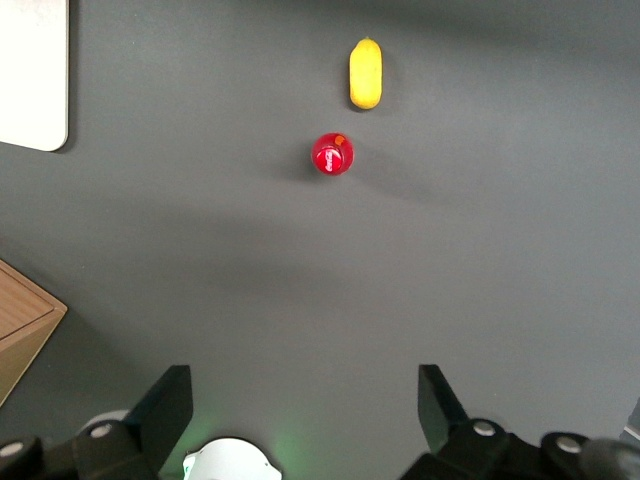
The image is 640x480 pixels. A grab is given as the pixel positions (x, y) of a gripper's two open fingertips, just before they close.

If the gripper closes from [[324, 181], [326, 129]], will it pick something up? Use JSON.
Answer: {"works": true}

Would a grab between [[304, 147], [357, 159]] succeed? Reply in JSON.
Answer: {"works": true}

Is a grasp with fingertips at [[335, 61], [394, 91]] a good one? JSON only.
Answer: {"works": true}

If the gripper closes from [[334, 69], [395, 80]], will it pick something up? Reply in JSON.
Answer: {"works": true}

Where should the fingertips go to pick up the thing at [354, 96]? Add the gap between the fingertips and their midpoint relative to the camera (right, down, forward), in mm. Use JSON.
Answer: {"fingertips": [[342, 75], [387, 73]], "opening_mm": 60, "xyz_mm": [54, -222, 511]}

